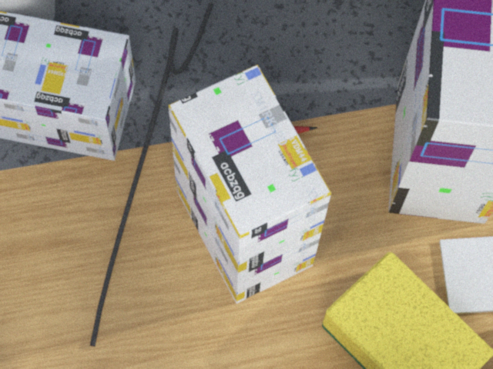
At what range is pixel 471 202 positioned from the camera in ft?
2.72

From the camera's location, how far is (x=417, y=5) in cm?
93.0

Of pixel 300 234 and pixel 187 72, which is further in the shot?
pixel 187 72

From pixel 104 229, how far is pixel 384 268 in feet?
0.67

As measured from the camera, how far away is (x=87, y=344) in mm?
829

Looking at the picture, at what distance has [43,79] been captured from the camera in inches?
32.21

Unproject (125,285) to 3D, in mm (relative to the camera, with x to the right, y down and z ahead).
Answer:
(-86, 72, 845)

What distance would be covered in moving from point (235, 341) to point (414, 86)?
216 mm

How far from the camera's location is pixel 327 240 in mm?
860

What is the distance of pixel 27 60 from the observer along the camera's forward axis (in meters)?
0.82

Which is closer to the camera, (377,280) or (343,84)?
(377,280)

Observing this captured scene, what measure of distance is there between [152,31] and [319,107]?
14.2 cm

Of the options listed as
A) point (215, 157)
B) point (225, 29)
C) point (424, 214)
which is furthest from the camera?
point (225, 29)

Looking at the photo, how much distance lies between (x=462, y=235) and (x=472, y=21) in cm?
19.1

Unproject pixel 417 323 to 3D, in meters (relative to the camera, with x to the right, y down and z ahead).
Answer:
(0.114, 0.093, 0.799)

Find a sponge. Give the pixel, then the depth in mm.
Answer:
[401,324], 799 mm

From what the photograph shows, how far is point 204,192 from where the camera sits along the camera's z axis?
74.9 centimetres

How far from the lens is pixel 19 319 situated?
83.5 centimetres
